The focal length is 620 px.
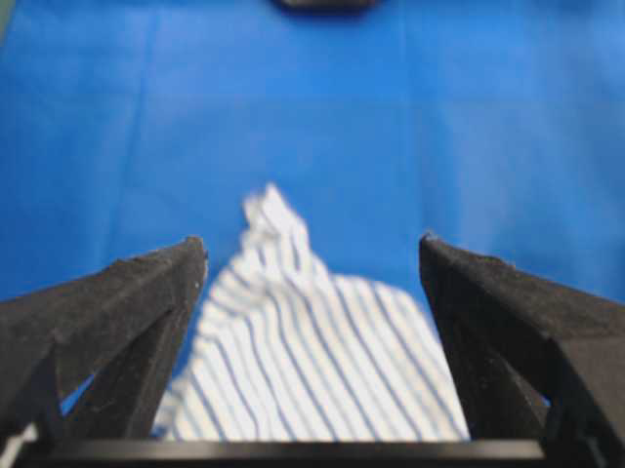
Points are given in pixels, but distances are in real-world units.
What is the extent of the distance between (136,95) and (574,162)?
43.7 centimetres

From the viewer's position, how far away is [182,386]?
1.556ft

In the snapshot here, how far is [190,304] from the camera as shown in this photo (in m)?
0.158

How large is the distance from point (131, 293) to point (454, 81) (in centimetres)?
57.9

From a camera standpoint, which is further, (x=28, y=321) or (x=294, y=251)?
(x=294, y=251)

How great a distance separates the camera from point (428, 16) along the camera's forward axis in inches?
27.03

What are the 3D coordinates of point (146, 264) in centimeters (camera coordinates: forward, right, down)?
(13.7, -3.4, 0.8)

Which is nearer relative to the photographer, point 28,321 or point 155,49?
point 28,321

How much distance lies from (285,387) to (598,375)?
0.404 m

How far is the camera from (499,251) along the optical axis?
542 mm

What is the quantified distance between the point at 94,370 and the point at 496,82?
0.610 metres

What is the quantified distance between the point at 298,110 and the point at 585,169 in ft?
0.921

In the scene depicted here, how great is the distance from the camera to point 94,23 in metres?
0.684

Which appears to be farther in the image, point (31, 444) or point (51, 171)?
point (51, 171)

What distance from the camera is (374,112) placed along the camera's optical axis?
620 millimetres

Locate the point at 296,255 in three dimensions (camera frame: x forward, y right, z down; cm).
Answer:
(53.2, -0.5, 2.3)

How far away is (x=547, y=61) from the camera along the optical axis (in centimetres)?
65.1

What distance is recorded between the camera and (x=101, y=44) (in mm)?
668

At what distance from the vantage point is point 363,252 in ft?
1.778

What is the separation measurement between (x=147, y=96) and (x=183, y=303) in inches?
20.58

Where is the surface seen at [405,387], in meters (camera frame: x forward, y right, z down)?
(0.481, 0.081, 0.123)
